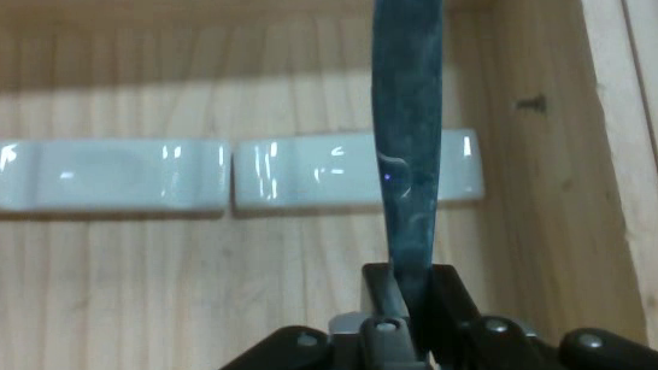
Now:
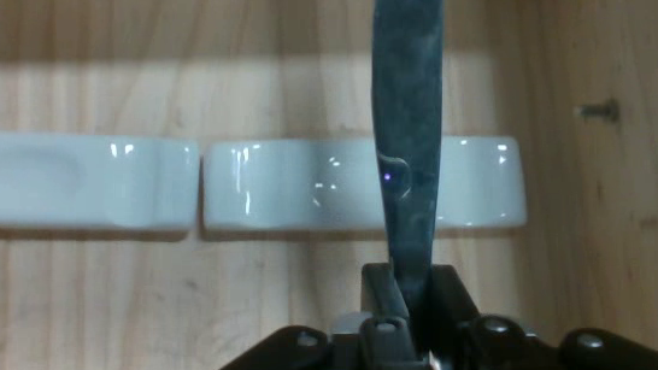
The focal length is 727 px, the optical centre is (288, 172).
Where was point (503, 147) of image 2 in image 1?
[466, 137]
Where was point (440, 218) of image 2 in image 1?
hidden
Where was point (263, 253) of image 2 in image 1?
[282, 227]
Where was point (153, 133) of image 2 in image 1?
[194, 137]
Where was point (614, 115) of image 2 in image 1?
[541, 107]
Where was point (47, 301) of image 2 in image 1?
[118, 267]
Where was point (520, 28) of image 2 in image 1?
[480, 44]
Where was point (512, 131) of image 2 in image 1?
[472, 124]
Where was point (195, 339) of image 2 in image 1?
[232, 293]
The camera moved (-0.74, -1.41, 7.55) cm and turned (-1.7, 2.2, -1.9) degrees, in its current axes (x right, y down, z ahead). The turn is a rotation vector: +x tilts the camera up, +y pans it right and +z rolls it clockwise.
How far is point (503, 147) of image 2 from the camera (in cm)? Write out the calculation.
Match in image 1: (466, 137)
Lens distortion: small
Corrected for the turn = (466, 137) rotated by (1.7, -2.2, 1.9) degrees = (438, 121)
Disparity in x = 438 - 503 = -65 px
Pixels from centre = 438 - 288 = 150 px
Depth = (focal length * move right - pixels from centre * move ahead) / disparity = (727 * (-0.74) - 150 * 7.55) / (-65) = (-537.98 - 1132.5) / (-65) = -1670.48 / (-65) = 25.7 cm
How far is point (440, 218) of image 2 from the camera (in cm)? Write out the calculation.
Match in image 1: hidden, so can't triangulate
Depth by eye ≈ 25.8 cm
